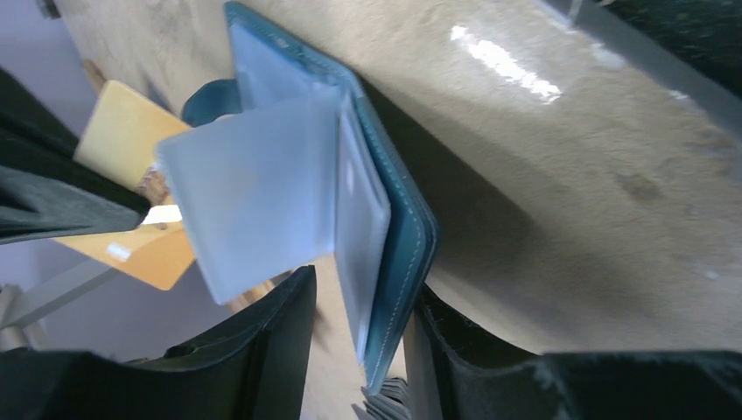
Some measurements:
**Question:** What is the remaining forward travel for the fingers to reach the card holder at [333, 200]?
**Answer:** The card holder at [333, 200] is 0.6 inches ahead.

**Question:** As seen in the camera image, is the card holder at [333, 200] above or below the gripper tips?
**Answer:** The card holder at [333, 200] appears above the gripper tips in the camera image.

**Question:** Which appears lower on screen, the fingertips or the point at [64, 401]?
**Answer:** In the picture, the point at [64, 401] appears lower than the fingertips.

